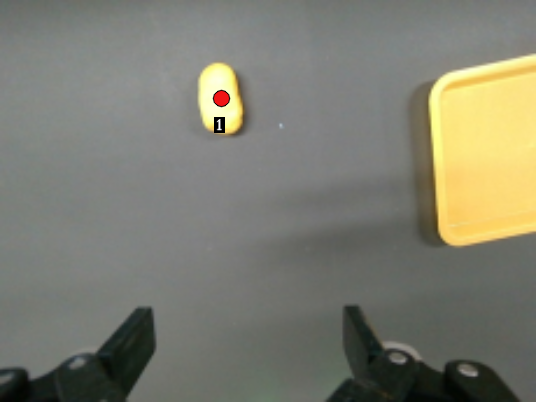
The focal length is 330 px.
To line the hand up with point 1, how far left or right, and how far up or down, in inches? left 2.2, then up 7.1
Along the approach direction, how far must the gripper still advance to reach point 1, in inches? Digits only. 11.1
